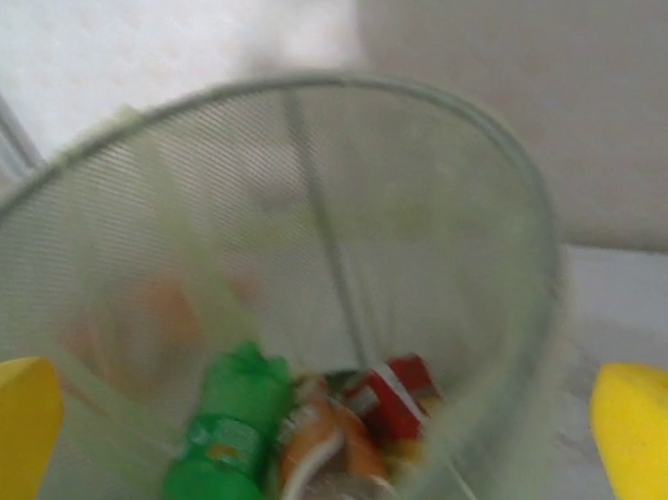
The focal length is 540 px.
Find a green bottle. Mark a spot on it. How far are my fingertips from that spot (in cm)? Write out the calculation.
Where the fingertips would meet: at (325, 390), depth ≈ 9.3 cm
Green bottle: at (219, 469), depth ≈ 30.4 cm
Ahead = object depth − fingertip depth = 30.4 − 9.3 = 21.1 cm
Right of the fingertips ≈ -5.8 cm
Down from the fingertips ≈ 12.7 cm
Straight-line distance = √(ahead² + right² + down²) = √(21.1² + (-5.8)² + 12.7²) = 25.3 cm
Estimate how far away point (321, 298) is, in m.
0.40
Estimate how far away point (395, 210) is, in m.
0.32
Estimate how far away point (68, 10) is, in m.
0.57
